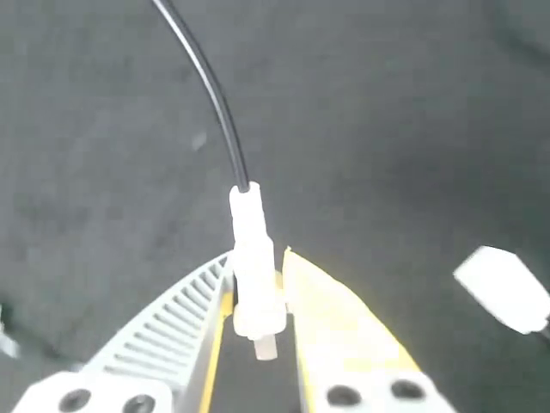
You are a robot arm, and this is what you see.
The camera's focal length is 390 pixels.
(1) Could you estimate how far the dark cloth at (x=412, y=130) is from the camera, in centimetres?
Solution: 24.9 cm
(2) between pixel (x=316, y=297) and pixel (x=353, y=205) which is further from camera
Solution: Pixel (x=353, y=205)
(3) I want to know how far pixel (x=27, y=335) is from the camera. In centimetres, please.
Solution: 27.6 cm
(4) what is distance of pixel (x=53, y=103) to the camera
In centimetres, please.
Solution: 25.7 cm
